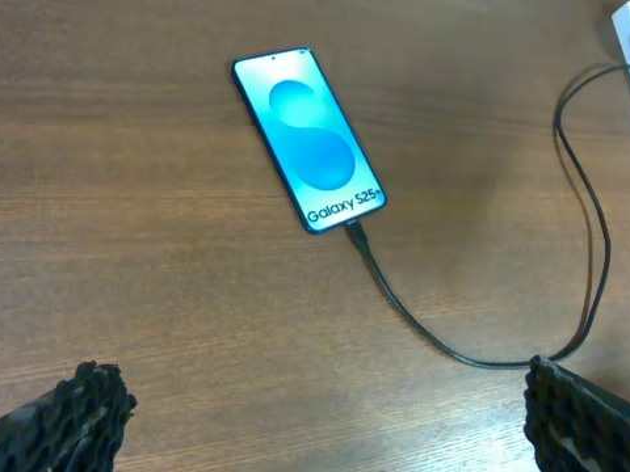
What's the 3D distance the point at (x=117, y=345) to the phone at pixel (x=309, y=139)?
0.200 m

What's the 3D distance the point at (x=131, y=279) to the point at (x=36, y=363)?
0.069 m

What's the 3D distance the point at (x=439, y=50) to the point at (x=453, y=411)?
0.347 m

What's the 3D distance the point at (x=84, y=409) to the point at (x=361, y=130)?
0.328 m

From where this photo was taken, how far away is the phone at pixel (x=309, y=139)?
0.341 m

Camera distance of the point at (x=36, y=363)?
0.249 m

